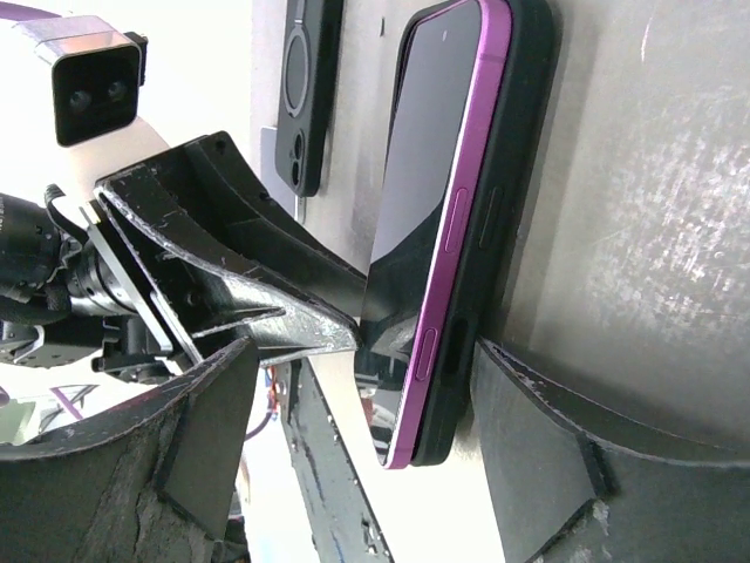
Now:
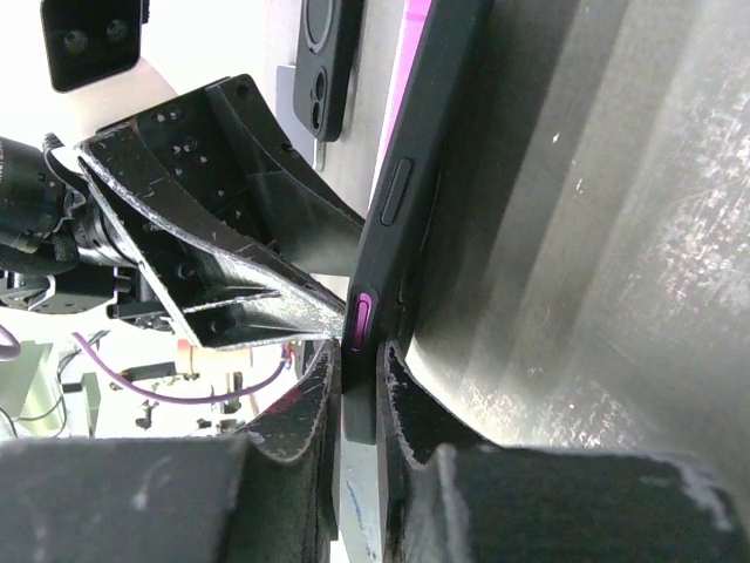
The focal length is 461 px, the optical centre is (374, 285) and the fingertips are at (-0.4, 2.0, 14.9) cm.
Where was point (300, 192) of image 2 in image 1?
[280, 238]
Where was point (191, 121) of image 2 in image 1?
[171, 176]
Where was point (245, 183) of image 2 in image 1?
[225, 232]
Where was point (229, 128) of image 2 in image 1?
[208, 181]
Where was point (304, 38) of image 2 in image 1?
[283, 103]
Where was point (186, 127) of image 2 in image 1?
[166, 182]
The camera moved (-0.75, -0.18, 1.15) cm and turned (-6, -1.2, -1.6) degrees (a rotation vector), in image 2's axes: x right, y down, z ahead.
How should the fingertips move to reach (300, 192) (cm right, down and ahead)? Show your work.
In image 1: (280, 238)
Lens distortion: small
Corrected for the turn = (280, 238) rotated by (6, 1.2, 1.6) degrees = (291, 186)
Shift in x = 291 - 300 = -9 px, too small to triangulate
Depth by eye ≈ 20.9 cm
Right of the camera = (x - centre x) × depth / focal length = (300 - 374) × 20.9 / 461 = -3.4 cm
Down from the camera = (y - centre y) × depth / focal length = (192 - 285) × 20.9 / 461 = -4.2 cm
From the fingertips = (right, down, depth) - fingertips = (-3.4, -4.2, 20.9) - (-0.4, 2.0, 14.9) = (-3.0, -6.2, 6.0) cm
Between the fingers? no
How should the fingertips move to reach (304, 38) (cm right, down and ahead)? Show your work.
In image 1: (283, 103)
Lens distortion: small
Corrected for the turn = (283, 103) rotated by (6, 1.2, 1.6) degrees = (295, 43)
Shift in x = 295 - 304 = -9 px, too small to triangulate
Depth by eye ≈ 30.0 cm
Right of the camera ≈ -4.7 cm
Down from the camera ≈ -16.3 cm
From the fingertips = (right, down, depth) - fingertips = (-4.7, -16.3, 30.0) - (-0.4, 2.0, 14.9) = (-4.3, -18.3, 15.1) cm
Between the fingers? no
